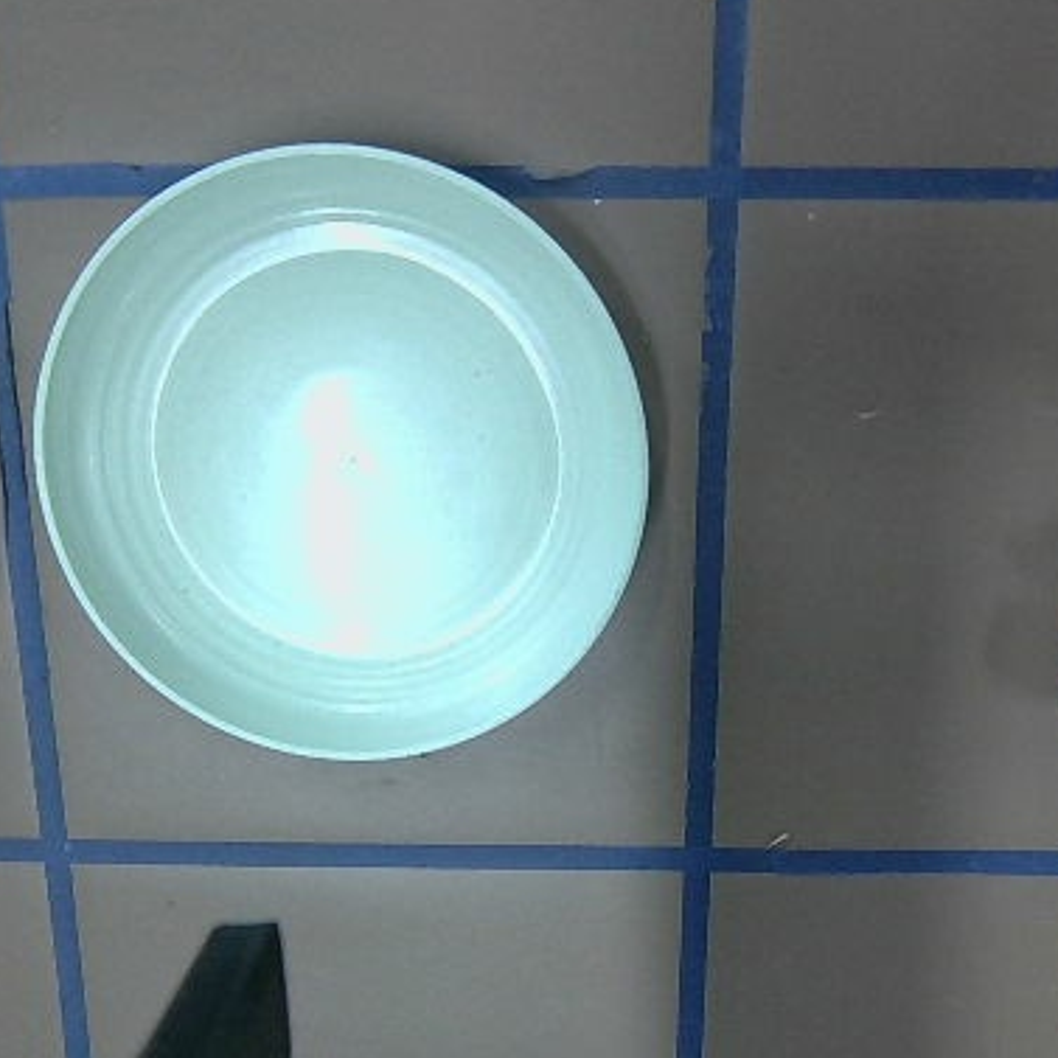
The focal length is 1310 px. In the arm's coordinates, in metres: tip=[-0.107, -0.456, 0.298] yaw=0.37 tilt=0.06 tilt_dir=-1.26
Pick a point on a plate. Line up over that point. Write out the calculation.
Plate: pixel (340, 442)
Spot straight below the gripper: (640, 523)
Error right in the image ≈ -0.099 m
Error up in the image ≈ 0.027 m
Image right, in the arm's axes = (cos(yaw), sin(yaw)) = (cos(0.37), sin(0.37)) = (0.932, 0.362)
Image up, in the arm's axes = (-sin(yaw), cos(yaw)) = (-0.362, 0.932)
Move = error right × image right + error up × image up = -0.099 × (0.932, 0.362) + 0.027 × (-0.362, 0.932) = (-0.102, -0.011) m
Goal = tip + move = (-0.107, -0.456) + (-0.102, -0.011) = (-0.209, -0.467) m
Length of the move = √((-0.102)² + (-0.011)²) = 0.103 m
Lined up already (within 0.02 m)? 0.103 ≥ 0.02, so no
